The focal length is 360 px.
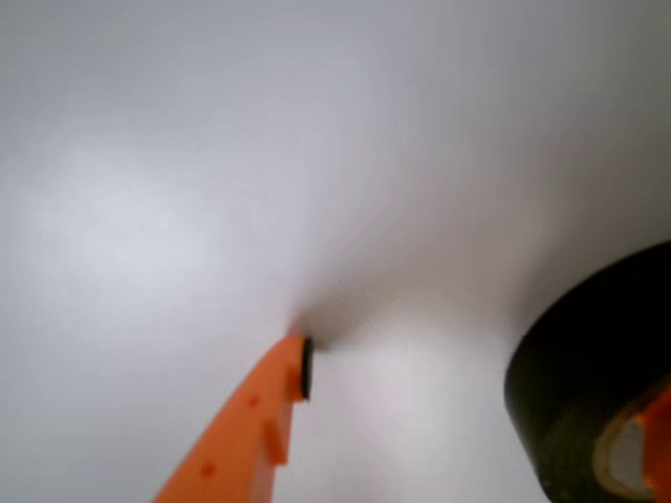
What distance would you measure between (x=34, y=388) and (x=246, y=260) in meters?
0.059

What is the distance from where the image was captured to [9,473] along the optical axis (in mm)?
90

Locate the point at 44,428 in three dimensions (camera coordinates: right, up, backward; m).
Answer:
(-0.070, -0.040, -0.082)

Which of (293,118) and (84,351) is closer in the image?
(293,118)

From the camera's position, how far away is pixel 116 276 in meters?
0.063

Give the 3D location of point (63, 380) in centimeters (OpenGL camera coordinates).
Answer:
(-6.0, -2.6, -7.5)

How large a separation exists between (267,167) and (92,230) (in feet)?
0.104

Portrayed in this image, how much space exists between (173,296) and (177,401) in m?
0.028

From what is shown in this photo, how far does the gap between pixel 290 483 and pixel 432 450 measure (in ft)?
0.120

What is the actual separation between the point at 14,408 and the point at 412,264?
9.4 cm

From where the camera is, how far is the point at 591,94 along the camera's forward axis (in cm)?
4.8

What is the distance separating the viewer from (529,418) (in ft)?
0.210

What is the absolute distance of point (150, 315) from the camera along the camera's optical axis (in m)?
0.067

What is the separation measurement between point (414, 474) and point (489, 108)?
0.084 metres

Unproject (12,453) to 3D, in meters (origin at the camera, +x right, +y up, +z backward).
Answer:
(-0.084, -0.049, -0.087)

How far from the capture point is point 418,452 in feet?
0.277

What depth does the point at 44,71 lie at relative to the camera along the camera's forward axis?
0.157 feet

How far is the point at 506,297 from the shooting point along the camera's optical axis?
0.209 ft

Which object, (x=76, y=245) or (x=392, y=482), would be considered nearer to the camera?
(x=76, y=245)

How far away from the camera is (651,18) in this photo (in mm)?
44

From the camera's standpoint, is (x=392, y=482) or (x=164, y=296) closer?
(x=164, y=296)
